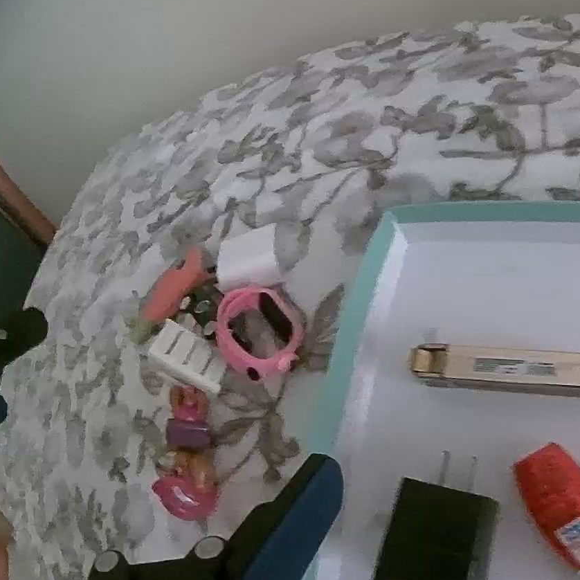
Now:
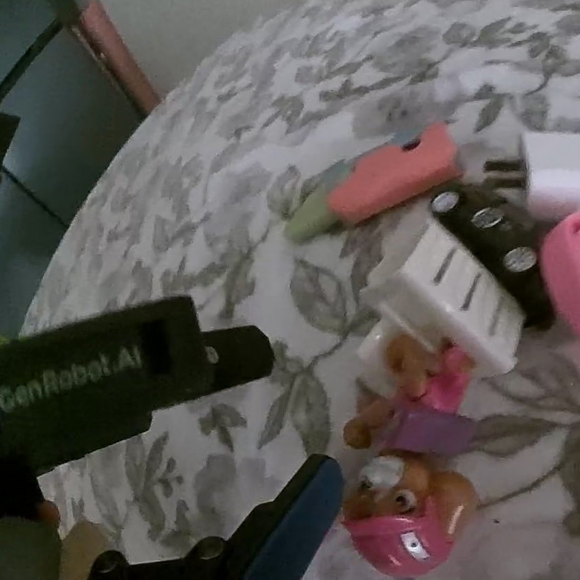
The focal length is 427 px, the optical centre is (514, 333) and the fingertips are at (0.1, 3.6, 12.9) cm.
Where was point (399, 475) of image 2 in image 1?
[174, 460]
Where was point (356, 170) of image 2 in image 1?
[156, 289]
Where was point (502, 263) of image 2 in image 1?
[205, 332]
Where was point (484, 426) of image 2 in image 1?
[223, 428]
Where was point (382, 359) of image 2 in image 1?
[169, 402]
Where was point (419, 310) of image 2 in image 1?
[167, 370]
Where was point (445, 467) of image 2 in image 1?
[205, 455]
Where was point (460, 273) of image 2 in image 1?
[184, 344]
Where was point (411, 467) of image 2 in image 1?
[179, 455]
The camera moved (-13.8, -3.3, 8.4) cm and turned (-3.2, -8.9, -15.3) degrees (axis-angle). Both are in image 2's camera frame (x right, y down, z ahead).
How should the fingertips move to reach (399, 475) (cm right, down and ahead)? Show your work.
Same point in image 1: (174, 460)
Lens distortion: too large to triangulate
Depth by eye ≈ 12.4 cm
Right of the camera ≈ -3.5 cm
Down from the camera ≈ 4.4 cm
From the fingertips = (right, down, depth) - fingertips = (-3.5, 4.4, 12.4) - (0.1, 3.6, 12.9) = (-3.6, 0.8, -0.5) cm
Between the fingers? maybe
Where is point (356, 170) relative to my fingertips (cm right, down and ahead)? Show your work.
Same point in image 1: (156, 289)
Lens distortion: too large to triangulate
Depth by eye ≈ 19.7 cm
Right of the camera ≈ -8.1 cm
Down from the camera ≈ -8.4 cm
From the fingertips = (right, down, depth) - fingertips = (-8.1, -8.4, 19.7) - (0.1, 3.6, 12.9) = (-8.2, -12.0, 6.8) cm
Between the fingers? no
